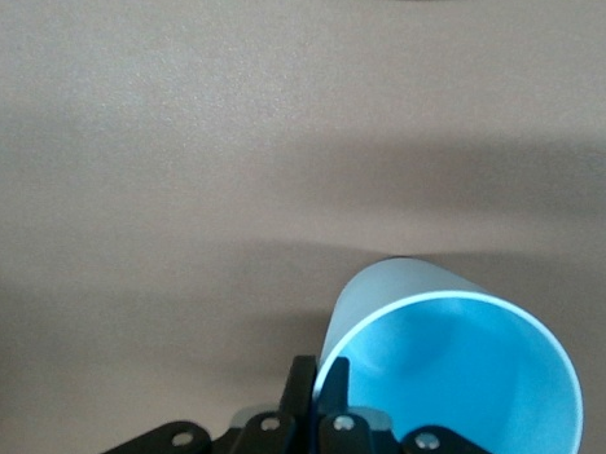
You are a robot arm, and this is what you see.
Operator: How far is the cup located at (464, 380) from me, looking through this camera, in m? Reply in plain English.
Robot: I'd estimate 0.194 m.
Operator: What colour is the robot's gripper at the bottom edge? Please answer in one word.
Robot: Black
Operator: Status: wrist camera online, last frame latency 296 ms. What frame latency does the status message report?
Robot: 296 ms
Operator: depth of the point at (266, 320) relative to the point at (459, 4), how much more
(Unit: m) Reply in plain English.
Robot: Around 0.036 m deeper.
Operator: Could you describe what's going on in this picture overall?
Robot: A light blue cup is seen at an angle against a plain greyish-beige surface, with its open end facing the camera. A robot gripper reaches in from the bottom edge, with one finger at the cup's rim. Soft shadows fall across the otherwise empty surface.
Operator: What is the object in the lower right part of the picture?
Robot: It is a light blue cup with its open end facing the camera.
